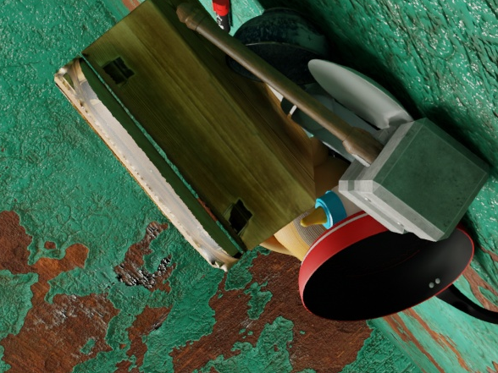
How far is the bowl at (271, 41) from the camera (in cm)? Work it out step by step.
Endpoints: (226, 59), (327, 58)
True size ≈ 10.7 cm
Size in pixels = √((327 − 226)² + (59 − 58)²) = 101 px
Focal length ≈ 780 px
Depth = focal length × true size / size in pixels = 780 × 10.7 / 101 = 82.6 cm
